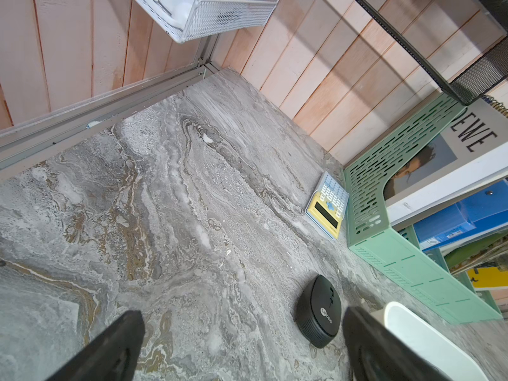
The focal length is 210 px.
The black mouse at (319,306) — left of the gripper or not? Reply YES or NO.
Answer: NO
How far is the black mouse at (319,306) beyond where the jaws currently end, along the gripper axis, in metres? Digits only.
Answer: 0.124
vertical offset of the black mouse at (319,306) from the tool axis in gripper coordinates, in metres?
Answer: down by 0.158
